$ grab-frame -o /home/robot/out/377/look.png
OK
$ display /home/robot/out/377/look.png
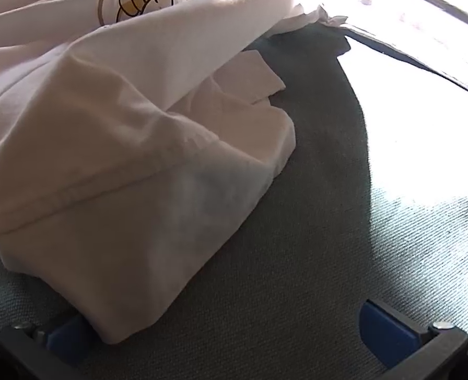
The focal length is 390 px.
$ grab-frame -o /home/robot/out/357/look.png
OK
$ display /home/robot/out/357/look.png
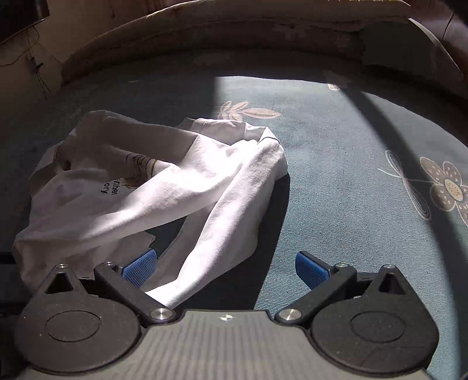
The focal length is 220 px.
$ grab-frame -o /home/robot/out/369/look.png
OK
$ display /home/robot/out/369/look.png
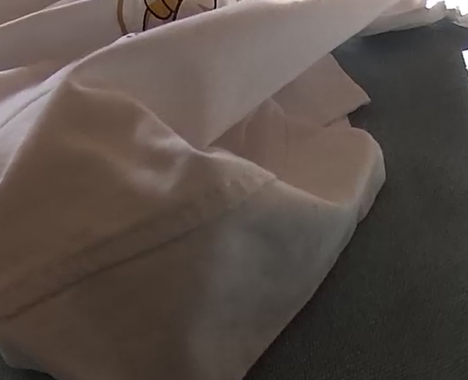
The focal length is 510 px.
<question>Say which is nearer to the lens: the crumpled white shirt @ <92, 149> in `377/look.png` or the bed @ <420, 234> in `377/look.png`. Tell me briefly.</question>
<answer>The crumpled white shirt, it seems.</answer>
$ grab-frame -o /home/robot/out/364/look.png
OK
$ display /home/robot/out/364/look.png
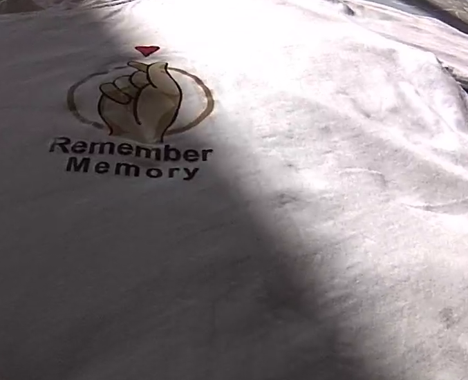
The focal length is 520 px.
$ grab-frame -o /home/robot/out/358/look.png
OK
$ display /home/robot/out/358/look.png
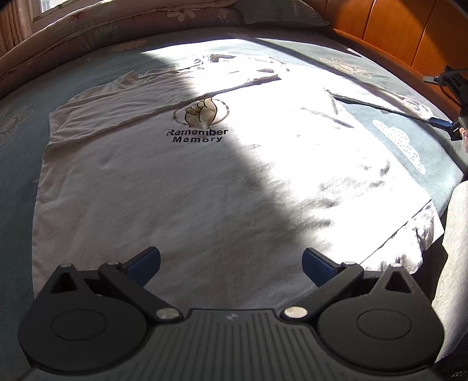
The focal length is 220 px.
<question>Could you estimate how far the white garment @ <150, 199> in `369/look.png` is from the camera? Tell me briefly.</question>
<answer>It's roughly 11.1 centimetres from the lens.</answer>
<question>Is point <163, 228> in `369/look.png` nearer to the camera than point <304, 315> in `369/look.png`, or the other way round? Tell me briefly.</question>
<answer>Point <163, 228> in `369/look.png` is nearer.</answer>
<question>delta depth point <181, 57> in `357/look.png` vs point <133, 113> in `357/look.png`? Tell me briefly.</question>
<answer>Around 23.2 centimetres deeper.</answer>
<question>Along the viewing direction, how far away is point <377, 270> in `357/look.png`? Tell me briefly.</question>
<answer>Estimated at 18.1 centimetres.</answer>
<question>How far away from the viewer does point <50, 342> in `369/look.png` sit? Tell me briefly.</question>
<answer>I'd say 10.8 centimetres.</answer>
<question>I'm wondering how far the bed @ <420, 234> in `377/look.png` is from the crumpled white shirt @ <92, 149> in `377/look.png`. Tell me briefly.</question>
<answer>I get 13.3 centimetres.</answer>
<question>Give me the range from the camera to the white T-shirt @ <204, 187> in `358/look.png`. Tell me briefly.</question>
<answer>20.8 centimetres, roughly.</answer>
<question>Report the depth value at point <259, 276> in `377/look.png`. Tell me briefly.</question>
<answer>About 13.1 centimetres.</answer>
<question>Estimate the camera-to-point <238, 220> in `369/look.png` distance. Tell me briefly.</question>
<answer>Roughly 12.3 centimetres from the viewpoint.</answer>
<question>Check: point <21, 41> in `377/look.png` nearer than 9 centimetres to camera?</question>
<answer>No</answer>
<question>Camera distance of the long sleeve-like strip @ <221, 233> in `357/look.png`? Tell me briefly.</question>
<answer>19.2 centimetres.</answer>
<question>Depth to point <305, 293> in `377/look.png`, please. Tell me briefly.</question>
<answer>About 12.9 centimetres.</answer>
